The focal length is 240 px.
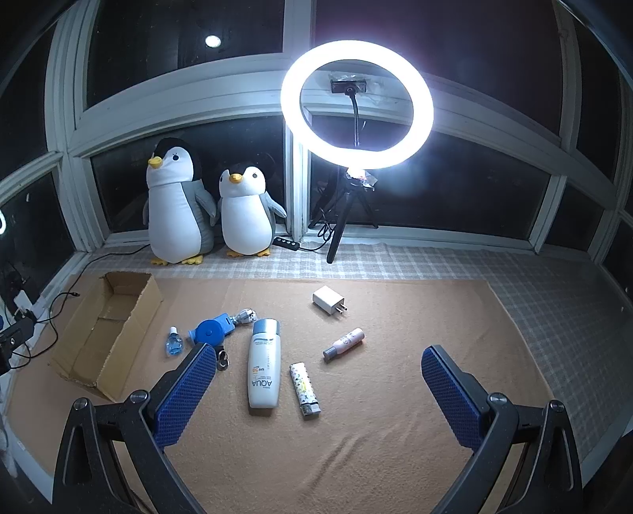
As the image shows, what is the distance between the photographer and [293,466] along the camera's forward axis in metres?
0.23

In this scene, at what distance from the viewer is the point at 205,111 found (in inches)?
15.70

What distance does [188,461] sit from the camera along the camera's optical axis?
8.32 inches

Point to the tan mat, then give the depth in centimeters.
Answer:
(376,454), 24.0 centimeters

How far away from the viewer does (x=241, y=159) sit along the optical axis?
532 mm

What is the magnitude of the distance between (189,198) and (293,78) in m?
0.34

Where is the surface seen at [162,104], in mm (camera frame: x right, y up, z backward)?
(-349, 382, -365)

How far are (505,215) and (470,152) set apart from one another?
27.4 cm

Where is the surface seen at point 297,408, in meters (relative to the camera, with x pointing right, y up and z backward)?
(-0.027, -0.180, -0.293)

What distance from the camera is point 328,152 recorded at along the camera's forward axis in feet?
1.41

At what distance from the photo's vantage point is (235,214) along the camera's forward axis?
1.622 feet

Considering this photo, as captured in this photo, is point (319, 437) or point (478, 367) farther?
point (478, 367)

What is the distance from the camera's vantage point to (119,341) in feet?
0.92

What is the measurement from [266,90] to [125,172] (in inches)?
19.07

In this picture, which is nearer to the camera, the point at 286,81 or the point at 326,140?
the point at 286,81

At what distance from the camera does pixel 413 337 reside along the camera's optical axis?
15.40 inches

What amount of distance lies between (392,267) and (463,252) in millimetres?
262

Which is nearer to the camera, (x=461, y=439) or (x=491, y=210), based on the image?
(x=461, y=439)

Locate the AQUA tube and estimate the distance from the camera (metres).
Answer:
(264, 363), 0.319 metres
